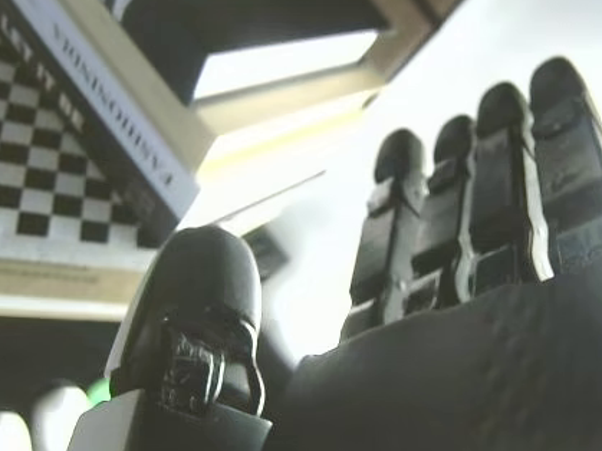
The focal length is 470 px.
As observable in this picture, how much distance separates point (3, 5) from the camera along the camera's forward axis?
1.078 ft

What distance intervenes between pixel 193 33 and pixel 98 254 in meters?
0.14

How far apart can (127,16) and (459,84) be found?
1.016 ft

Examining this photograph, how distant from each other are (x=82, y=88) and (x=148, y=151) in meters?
0.06

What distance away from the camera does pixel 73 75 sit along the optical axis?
30.9 cm

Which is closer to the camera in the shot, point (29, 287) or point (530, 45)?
point (29, 287)

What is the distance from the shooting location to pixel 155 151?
0.950ft

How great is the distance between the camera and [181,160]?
0.916 ft

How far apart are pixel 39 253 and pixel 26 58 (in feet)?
0.43

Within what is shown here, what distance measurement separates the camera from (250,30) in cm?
25.3

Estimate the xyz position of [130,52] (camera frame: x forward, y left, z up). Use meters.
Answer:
(0.273, 0.087, 0.090)

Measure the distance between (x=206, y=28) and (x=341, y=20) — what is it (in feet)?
0.32

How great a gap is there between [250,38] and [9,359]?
3.329 feet

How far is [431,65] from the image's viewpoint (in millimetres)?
468

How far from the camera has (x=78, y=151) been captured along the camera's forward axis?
0.33 metres

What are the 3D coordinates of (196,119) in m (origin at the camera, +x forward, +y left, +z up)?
(0.261, 0.052, 0.054)

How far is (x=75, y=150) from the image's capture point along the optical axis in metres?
0.33

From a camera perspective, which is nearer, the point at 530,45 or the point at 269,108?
the point at 269,108

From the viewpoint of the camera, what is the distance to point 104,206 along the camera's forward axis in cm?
31.6

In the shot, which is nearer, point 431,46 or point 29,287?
point 29,287

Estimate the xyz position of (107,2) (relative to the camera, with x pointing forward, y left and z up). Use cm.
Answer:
(26.7, 9.6, 11.2)
